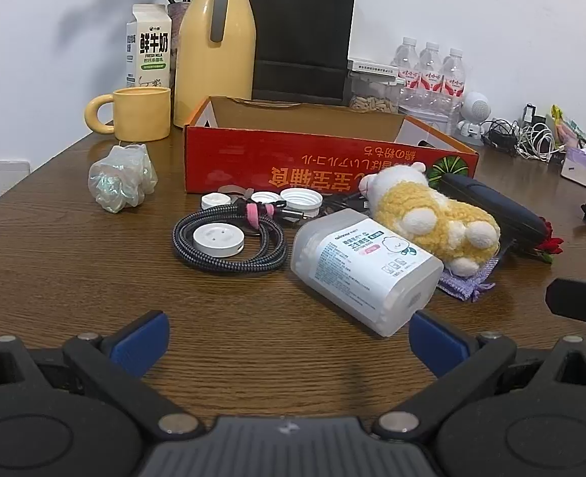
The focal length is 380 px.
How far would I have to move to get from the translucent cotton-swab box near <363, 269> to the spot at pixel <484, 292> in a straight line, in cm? 13.0 cm
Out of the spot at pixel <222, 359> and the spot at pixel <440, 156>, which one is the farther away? the spot at pixel <440, 156>
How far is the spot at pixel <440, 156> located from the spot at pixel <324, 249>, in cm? 23.4 cm
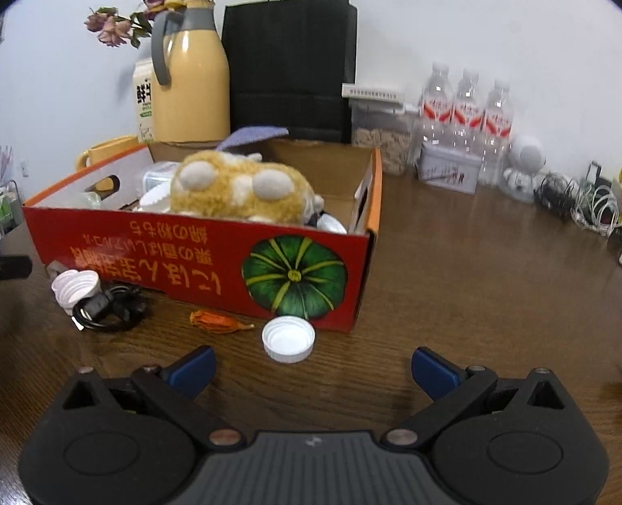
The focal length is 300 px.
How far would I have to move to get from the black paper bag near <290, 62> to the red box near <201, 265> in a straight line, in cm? 45.1 cm
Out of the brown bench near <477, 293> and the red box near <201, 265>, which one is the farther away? the brown bench
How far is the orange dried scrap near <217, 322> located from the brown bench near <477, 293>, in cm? 20.2 cm
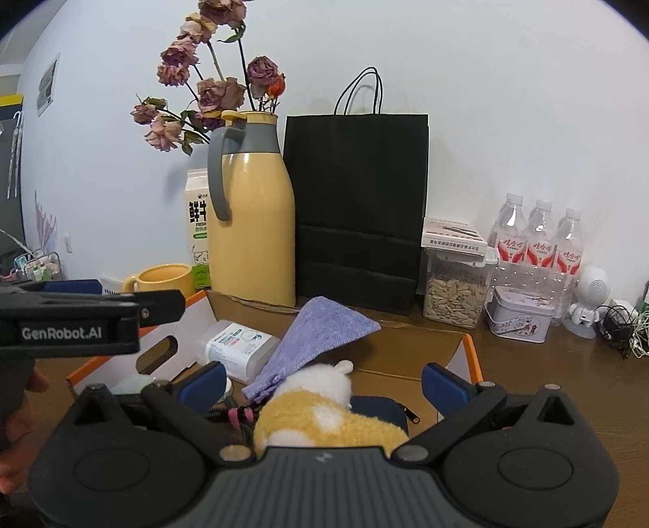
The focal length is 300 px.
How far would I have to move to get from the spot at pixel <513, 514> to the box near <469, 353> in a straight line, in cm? 25.3 cm
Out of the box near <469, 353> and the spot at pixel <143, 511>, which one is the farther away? the box near <469, 353>
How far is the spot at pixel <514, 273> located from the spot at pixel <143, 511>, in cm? 56.9 cm
